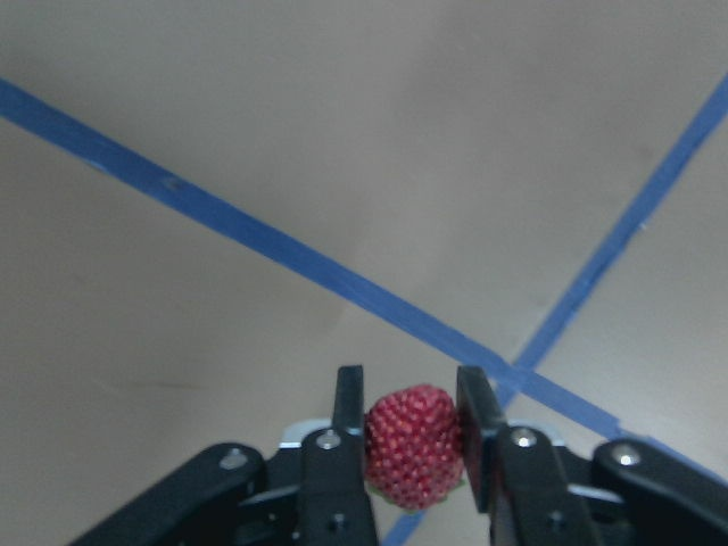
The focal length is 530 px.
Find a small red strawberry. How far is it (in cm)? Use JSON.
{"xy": [413, 429], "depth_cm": 13.6}
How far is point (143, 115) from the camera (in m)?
0.154
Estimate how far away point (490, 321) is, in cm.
19.4
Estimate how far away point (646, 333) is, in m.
0.207
